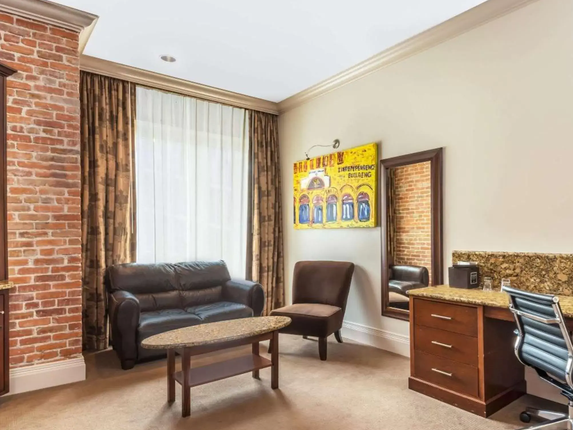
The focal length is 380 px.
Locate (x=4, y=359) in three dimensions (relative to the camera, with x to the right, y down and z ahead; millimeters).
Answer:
(-2009, 1046, 2893)

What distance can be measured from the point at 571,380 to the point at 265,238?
395cm

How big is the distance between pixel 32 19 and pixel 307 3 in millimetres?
2204

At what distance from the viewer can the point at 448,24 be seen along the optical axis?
3297 mm

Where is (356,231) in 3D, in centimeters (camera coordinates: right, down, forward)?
(82, 19, 432)

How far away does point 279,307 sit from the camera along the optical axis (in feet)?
17.8

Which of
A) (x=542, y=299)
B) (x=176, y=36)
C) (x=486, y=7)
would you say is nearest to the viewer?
(x=542, y=299)

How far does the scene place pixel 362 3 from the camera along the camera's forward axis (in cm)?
309

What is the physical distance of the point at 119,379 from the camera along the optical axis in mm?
3332

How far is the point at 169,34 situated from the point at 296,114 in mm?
1973

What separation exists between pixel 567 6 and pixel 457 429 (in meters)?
2.96

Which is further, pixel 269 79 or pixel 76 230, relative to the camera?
pixel 269 79

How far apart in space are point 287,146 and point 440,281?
2881 millimetres

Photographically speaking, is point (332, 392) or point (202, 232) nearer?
point (332, 392)

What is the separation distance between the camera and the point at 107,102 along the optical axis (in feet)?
14.2

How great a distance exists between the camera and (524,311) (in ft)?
6.72

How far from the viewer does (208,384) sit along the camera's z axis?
318cm

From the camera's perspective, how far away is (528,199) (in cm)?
278

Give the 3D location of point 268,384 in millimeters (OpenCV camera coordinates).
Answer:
(-137, 1403, 3112)

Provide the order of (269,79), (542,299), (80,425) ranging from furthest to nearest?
(269,79) → (80,425) → (542,299)

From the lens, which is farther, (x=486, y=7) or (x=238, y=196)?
(x=238, y=196)

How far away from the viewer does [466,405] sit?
2.47 metres

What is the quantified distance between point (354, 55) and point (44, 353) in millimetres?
3882
